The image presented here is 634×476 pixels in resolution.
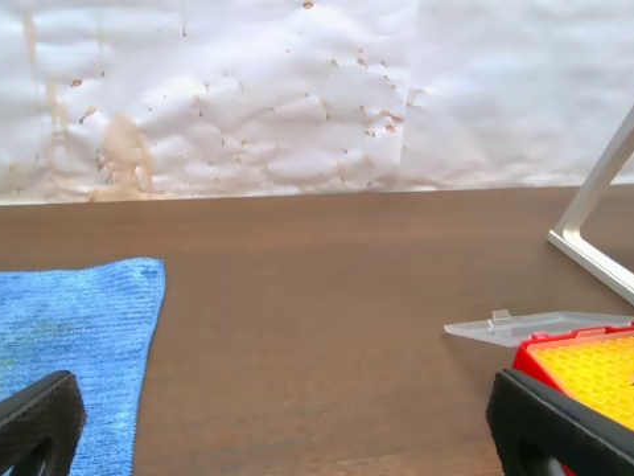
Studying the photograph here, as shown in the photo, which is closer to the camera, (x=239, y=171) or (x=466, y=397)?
(x=466, y=397)

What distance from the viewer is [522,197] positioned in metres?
0.669

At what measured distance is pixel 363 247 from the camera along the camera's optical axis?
509mm

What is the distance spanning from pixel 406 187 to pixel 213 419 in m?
0.479

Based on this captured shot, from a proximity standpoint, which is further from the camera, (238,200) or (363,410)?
(238,200)

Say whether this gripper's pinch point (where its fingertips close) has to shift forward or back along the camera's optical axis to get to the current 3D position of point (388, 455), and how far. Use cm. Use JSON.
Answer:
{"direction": "forward", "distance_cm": 18.2}

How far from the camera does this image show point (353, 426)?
29.4cm

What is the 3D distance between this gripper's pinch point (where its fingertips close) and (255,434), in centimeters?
21.0

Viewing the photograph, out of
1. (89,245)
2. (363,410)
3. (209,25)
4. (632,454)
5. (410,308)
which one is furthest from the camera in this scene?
(209,25)

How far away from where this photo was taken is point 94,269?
420 millimetres

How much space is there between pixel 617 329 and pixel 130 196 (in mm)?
559

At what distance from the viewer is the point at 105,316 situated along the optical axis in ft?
1.191

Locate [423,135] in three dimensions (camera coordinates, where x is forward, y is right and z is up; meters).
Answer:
(0.640, 0.152, 0.149)

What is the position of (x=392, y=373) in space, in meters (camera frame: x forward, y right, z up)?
(0.340, 0.058, -0.105)

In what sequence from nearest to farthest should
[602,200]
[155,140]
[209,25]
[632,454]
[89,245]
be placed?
[632,454], [89,245], [209,25], [155,140], [602,200]

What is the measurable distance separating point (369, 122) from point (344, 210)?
0.132 metres

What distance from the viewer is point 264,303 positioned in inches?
15.85

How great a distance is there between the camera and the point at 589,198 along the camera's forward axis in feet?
1.640

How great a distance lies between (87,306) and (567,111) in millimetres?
700

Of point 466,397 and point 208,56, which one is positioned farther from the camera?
point 208,56

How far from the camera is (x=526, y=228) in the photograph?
582mm

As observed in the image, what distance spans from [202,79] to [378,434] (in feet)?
1.510

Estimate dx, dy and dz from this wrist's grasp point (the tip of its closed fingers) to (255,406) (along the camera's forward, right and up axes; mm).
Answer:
(204, -34, -83)

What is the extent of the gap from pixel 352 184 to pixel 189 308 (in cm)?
34.3

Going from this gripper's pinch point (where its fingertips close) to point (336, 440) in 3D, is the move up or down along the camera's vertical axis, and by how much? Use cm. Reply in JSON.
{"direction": "down", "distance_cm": 9.7}

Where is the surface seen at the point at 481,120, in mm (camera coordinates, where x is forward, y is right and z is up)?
(650, 238, 171)

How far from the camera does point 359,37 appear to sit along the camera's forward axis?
1.841ft
